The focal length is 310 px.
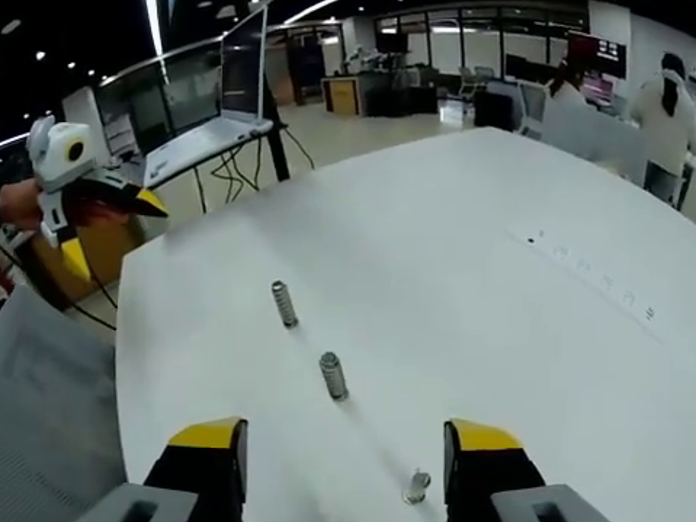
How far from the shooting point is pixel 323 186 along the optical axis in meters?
0.617

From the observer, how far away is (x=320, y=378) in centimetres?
26.6

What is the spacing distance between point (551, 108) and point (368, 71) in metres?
4.389

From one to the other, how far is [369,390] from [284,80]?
6.280 m

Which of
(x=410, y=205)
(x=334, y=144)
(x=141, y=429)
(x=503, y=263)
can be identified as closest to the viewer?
(x=141, y=429)

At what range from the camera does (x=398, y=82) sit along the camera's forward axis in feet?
14.876

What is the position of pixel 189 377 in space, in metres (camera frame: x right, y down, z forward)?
(-0.167, 0.120, 0.277)

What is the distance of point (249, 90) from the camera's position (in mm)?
524

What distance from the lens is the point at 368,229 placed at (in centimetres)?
46.3

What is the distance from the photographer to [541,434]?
7.46 inches

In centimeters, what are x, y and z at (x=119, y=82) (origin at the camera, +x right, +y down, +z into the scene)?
(-414.6, -349.5, 382.2)

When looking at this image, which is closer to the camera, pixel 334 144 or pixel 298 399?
pixel 298 399

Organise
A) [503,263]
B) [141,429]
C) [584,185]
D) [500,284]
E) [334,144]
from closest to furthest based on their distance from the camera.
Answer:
[141,429] → [500,284] → [503,263] → [584,185] → [334,144]

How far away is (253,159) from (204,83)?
3255 millimetres

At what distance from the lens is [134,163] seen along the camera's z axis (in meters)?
1.664

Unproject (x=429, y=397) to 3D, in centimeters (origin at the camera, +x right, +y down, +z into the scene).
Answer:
(7.1, 11.5, 23.8)

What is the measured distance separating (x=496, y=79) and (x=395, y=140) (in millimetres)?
2597

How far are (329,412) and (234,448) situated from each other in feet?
0.589

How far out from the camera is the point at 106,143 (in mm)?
4145

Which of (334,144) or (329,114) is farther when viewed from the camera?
(329,114)

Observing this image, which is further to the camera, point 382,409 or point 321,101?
point 321,101

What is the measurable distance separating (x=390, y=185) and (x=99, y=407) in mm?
601

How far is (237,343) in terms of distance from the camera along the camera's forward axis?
1.018ft
